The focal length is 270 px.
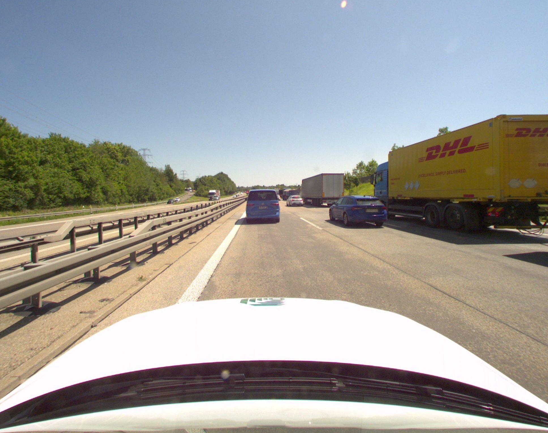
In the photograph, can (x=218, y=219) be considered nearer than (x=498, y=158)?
No

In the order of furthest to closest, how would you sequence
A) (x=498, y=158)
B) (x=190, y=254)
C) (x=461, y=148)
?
(x=461, y=148) > (x=498, y=158) > (x=190, y=254)

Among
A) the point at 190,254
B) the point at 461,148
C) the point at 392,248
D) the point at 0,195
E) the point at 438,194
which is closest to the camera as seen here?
the point at 190,254

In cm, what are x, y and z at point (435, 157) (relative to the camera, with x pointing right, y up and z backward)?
(696, 255, -1219)

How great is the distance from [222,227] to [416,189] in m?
9.65

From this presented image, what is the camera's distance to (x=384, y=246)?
26.6ft

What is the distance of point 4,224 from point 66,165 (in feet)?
67.8

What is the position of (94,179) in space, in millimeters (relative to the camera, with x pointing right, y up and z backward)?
(-31594, 6387, -45880)

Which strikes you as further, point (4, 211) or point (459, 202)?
point (4, 211)

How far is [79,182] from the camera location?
147 ft

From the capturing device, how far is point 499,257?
661 cm

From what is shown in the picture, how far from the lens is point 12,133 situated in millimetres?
31351

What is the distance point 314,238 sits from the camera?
378 inches

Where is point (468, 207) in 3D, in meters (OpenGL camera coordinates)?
(7.21, 0.35, -10.65)

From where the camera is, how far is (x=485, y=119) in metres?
9.44

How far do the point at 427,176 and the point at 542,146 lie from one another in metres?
4.10

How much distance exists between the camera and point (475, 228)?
10553mm

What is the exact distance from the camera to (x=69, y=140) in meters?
44.2

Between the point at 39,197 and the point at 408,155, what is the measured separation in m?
42.6

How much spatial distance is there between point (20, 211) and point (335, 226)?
37.8 m

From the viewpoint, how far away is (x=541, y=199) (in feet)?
31.3

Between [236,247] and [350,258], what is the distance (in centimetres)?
331

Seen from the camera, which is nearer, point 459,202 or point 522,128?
point 522,128
